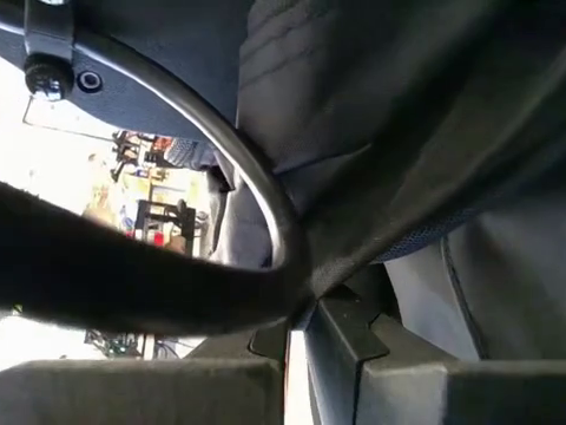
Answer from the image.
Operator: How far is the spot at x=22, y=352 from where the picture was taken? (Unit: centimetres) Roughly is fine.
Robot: 278
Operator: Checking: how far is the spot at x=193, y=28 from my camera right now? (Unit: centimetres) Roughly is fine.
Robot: 10
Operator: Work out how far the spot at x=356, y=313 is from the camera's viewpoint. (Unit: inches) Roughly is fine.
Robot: 3
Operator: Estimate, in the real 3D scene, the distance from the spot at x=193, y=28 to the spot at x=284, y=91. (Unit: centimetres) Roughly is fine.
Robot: 3
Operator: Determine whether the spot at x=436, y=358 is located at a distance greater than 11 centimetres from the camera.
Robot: No.
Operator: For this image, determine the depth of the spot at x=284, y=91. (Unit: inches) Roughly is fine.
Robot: 4
